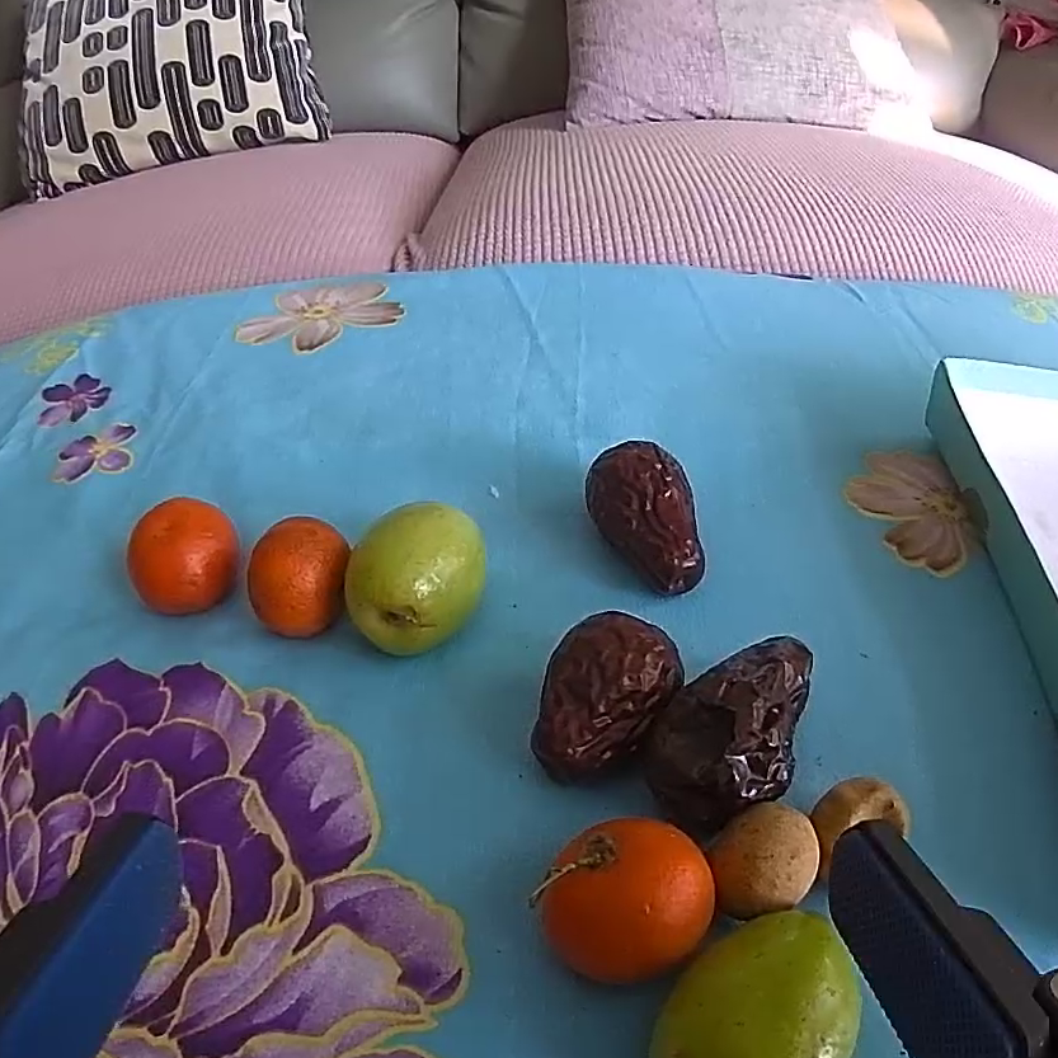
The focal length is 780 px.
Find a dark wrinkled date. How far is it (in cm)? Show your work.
Location: (636, 489)
Endpoints: (601, 535), (694, 504)
Size in pixels = √((694 − 601)² + (535 − 504)²) = 98 px
Physical size ≈ 3.1 cm
Depth = focal length × physical size ÷ size in pixels = 780 × 3.1 ÷ 98 = 24.7 cm
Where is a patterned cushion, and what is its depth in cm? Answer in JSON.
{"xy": [164, 53], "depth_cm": 66.8}
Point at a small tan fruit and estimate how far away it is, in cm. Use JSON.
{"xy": [763, 856], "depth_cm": 15.1}
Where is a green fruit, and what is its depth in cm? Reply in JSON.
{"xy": [756, 1028], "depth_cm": 11.7}
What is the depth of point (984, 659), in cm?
20.4
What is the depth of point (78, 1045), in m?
0.069
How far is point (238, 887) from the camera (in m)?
0.172
